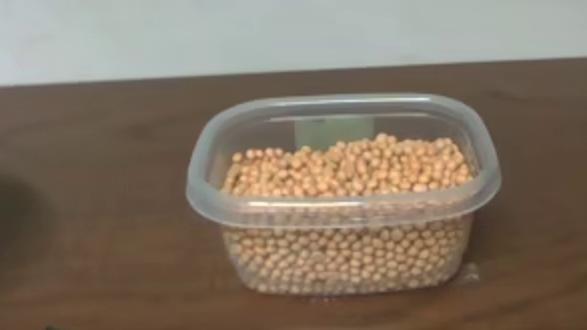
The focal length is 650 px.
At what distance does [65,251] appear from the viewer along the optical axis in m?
0.413

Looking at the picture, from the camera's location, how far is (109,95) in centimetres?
60.2

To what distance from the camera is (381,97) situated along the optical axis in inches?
15.46

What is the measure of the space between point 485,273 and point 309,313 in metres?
0.101

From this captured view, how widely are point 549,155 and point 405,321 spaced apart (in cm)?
19.8

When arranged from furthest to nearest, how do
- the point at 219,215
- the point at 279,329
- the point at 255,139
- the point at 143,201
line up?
1. the point at 143,201
2. the point at 255,139
3. the point at 279,329
4. the point at 219,215

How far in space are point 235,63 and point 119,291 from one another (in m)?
0.294

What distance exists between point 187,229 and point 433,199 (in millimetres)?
179

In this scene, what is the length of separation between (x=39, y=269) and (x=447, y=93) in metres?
0.342

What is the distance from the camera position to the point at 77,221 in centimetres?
43.9

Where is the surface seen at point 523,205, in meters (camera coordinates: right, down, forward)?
(0.149, 0.026, 0.405)

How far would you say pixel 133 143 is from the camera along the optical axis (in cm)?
52.4

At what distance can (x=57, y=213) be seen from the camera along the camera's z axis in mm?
448

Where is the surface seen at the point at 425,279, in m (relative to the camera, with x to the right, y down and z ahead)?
(0.071, 0.061, 0.340)

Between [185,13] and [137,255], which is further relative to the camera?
[185,13]

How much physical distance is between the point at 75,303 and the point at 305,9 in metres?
0.332

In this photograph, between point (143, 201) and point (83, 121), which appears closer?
point (143, 201)

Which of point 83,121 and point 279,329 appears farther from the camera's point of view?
point 83,121

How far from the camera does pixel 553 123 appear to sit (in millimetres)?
492

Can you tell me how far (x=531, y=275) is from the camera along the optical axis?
34.8cm

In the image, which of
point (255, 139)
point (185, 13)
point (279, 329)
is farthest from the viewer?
point (185, 13)

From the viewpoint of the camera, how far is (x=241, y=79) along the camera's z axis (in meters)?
0.610

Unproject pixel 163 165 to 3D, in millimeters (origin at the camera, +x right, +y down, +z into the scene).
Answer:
(-91, 0, 489)
